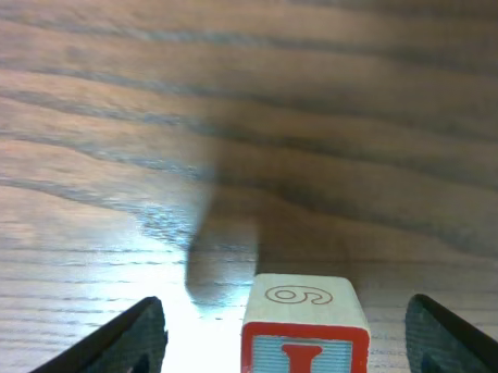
The block seen at (307,335), left or right of the fingertips, and how much? 6 millimetres to the right
